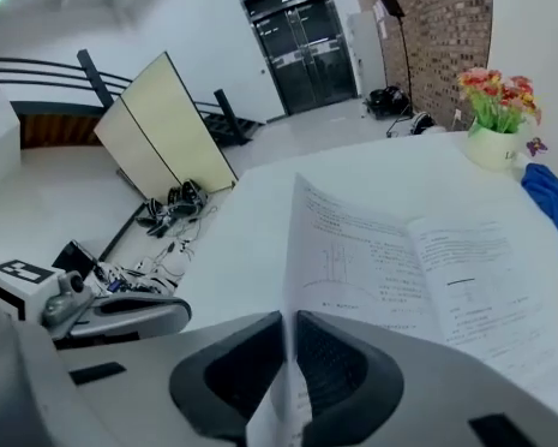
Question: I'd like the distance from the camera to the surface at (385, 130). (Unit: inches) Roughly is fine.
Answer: 85 inches.

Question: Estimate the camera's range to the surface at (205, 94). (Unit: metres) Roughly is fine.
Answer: 4.25 metres.

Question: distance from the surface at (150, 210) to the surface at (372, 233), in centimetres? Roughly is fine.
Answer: 315 centimetres.

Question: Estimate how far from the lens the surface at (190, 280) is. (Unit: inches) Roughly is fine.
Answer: 13 inches.

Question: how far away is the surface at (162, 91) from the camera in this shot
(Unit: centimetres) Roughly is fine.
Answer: 162 centimetres.

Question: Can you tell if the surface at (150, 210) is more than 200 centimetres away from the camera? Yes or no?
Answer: Yes.

